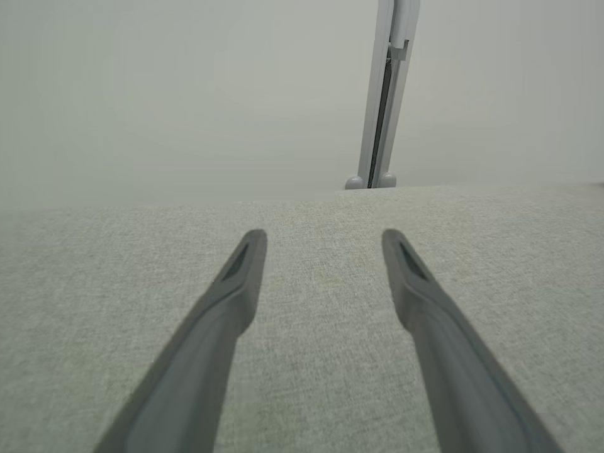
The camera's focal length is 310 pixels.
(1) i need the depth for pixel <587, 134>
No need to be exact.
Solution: Approx. 716 mm
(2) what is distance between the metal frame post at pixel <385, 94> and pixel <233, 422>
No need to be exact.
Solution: Approx. 627 mm
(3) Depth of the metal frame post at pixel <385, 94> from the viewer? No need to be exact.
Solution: Approx. 606 mm
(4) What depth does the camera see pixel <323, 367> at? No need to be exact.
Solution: Approx. 136 mm
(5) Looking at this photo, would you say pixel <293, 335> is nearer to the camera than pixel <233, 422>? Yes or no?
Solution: No
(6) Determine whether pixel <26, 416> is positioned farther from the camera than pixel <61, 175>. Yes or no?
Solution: No
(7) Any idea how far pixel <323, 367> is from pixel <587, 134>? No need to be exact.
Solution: Approx. 990 mm
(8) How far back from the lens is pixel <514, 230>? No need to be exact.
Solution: Approx. 231 mm
